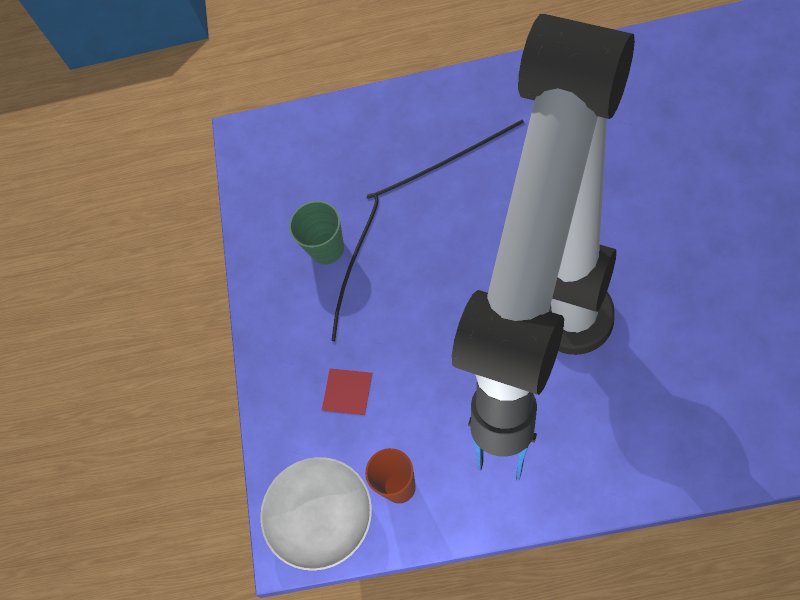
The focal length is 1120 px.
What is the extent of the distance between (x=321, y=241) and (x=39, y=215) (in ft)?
4.099

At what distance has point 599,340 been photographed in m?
1.730

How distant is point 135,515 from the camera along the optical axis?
251.0cm

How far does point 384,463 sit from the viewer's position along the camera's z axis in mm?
1684

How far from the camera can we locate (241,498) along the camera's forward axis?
2.486 m

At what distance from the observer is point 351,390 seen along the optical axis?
5.889 feet

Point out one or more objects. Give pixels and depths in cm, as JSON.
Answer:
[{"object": "cup", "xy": [318, 230], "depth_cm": 190.1}]

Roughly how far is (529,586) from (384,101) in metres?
1.036

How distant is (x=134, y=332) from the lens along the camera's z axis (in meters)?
2.693

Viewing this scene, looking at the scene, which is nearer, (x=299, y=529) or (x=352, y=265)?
(x=299, y=529)

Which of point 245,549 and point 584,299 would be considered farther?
point 245,549

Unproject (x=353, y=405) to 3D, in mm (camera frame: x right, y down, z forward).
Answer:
(-74, 168, 1784)

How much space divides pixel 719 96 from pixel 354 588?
123.9 cm

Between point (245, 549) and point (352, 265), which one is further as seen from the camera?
point (245, 549)

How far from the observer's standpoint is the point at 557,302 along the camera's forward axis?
1.655 m

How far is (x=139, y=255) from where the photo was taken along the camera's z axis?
2.775 meters

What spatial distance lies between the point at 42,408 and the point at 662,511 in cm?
159.2

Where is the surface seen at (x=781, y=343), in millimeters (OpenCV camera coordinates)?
(583, 66, 1714)
